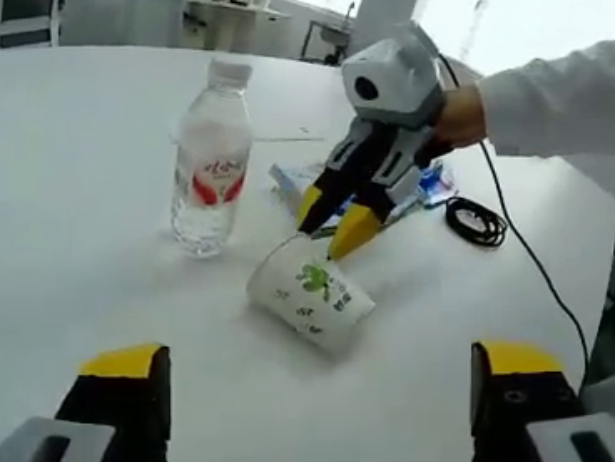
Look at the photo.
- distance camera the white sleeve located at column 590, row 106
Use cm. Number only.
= 24.6
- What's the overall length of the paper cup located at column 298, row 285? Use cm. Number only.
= 8.5
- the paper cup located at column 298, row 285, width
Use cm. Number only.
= 5.8
